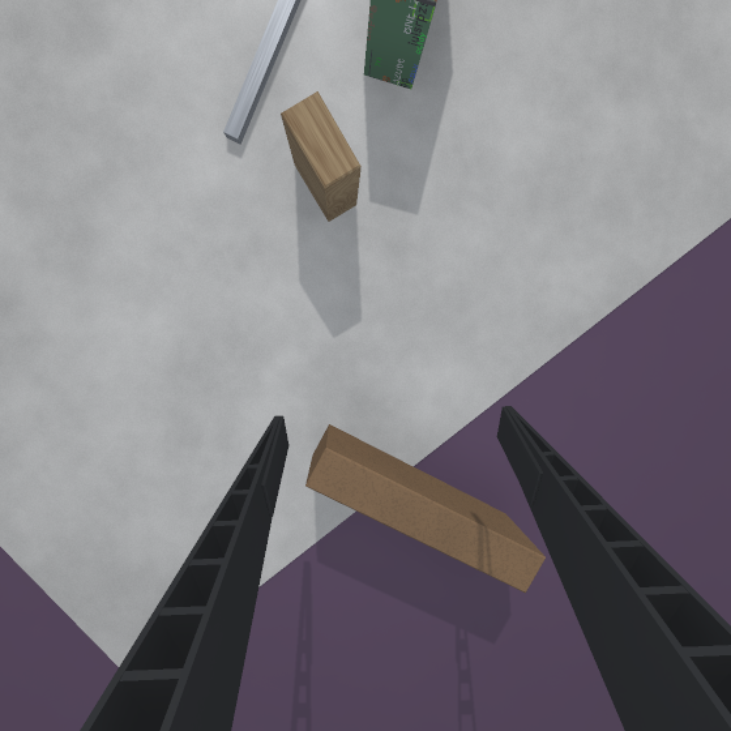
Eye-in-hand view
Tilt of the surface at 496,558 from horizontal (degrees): 0
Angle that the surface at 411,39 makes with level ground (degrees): 90
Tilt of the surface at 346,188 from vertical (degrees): 0
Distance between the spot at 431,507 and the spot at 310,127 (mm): 183
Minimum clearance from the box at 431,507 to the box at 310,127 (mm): 118
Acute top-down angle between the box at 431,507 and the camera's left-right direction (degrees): 28
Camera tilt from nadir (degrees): 6
